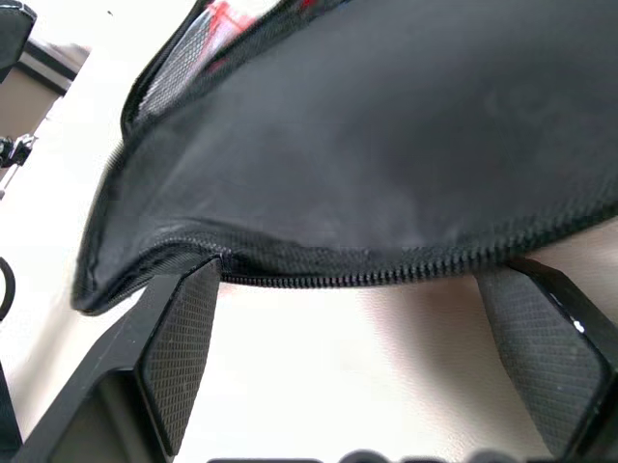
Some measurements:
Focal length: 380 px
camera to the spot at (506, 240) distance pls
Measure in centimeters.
Depth: 8.5 centimeters.
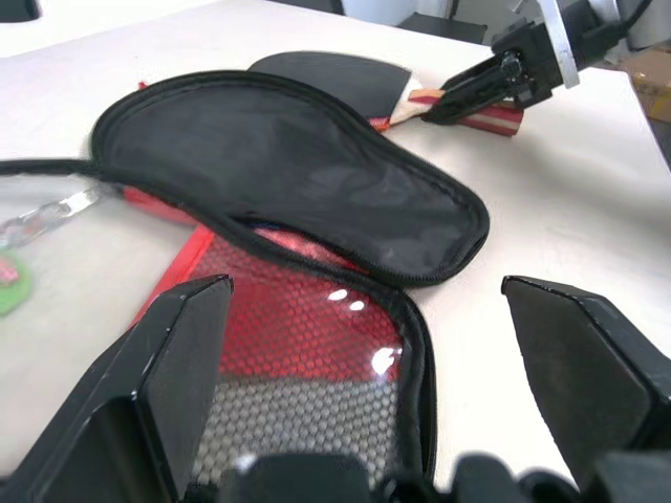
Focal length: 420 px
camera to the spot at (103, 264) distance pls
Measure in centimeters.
Depth: 20.5 centimeters.
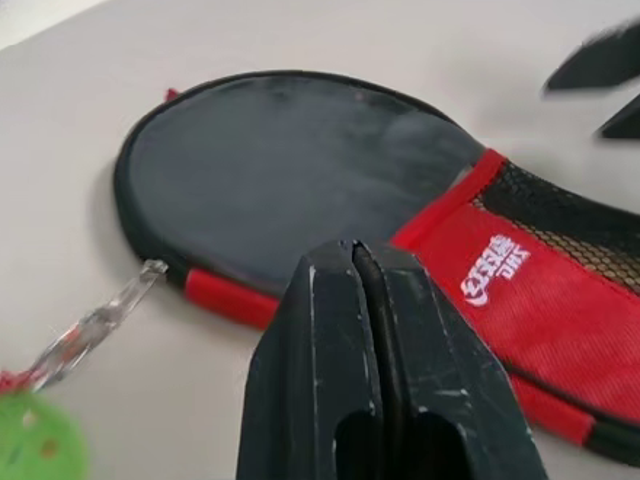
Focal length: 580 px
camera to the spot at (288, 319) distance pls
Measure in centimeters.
Depth: 7.3 centimeters.
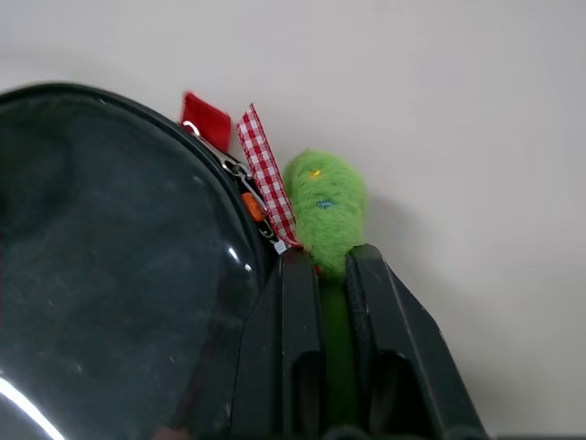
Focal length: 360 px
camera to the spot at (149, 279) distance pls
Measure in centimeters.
Depth: 11.7 centimeters.
